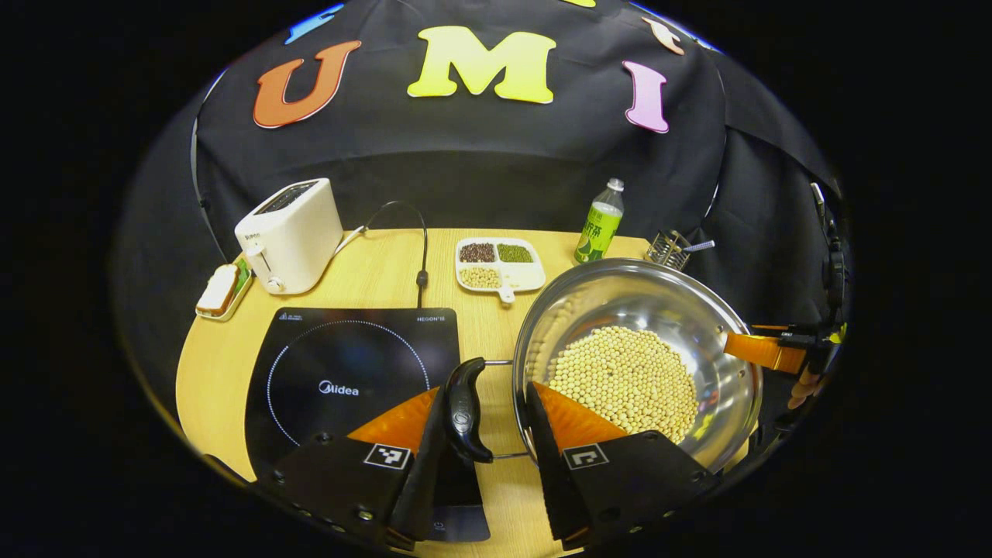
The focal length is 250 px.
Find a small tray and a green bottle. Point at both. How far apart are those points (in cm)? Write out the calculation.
Small tray: pixel (521, 273), depth ≈ 41.8 cm
Green bottle: pixel (607, 204), depth ≈ 36.2 cm
Offset in the image plane ≈ 19.4 cm
Depth offset = 41.8 - 36.2 = 5.6 cm
Straight-line distance = sqrt(offset in the image plane^2 + depth offset^2) = sqrt(19.4^2 + 5.6^2) = 20.2 cm
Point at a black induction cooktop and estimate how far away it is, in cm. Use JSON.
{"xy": [346, 361], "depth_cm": 21.3}
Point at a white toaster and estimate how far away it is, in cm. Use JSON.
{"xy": [287, 233], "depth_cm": 26.2}
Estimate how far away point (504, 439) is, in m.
0.203
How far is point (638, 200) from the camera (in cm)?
60.1
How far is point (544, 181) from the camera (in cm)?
57.9
